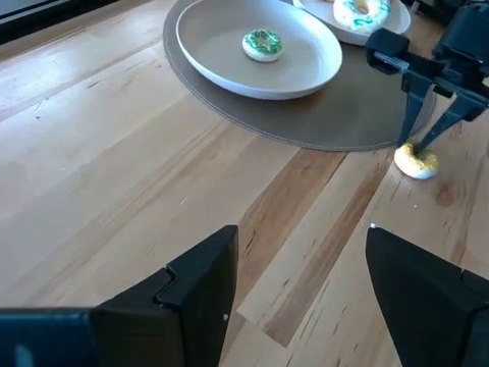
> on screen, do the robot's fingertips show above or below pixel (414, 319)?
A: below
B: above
B: above
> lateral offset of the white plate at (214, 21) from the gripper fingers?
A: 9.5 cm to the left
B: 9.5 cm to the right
A: 9.5 cm to the left
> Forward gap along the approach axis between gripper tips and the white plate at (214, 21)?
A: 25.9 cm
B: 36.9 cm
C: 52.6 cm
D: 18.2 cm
B: 36.9 cm
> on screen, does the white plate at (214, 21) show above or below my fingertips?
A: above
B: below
A: above
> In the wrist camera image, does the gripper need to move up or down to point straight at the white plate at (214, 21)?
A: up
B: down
A: up
